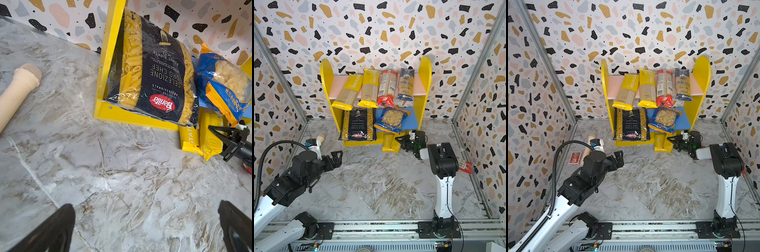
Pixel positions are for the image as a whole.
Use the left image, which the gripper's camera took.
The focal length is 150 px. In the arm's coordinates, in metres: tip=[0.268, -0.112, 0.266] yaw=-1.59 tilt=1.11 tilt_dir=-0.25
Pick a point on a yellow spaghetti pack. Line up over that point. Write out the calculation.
Yellow spaghetti pack: at (210, 138)
Where the gripper would land: (93, 228)
Gap right in the image ≈ 0.300 m
Gap up in the image ≈ 0.219 m
Image right, in the arm's axes = (cos(yaw), sin(yaw)) = (cos(-1.59), sin(-1.59)) = (-0.019, -1.000)
Image up, in the arm's axes = (-sin(yaw), cos(yaw)) = (1.000, -0.019)
Move = gap right × image right + gap up × image up = 0.300 × (-0.019, -1.000) + 0.219 × (1.000, -0.019) = (0.213, -0.304) m
Target = tip + move = (0.268, -0.112) + (0.213, -0.304) = (0.481, -0.416) m
Distance to move = √(0.213² + (-0.304)²) = 0.371 m
Lined up before the move (within 0.02 m)? 0.371 ≥ 0.02, so no
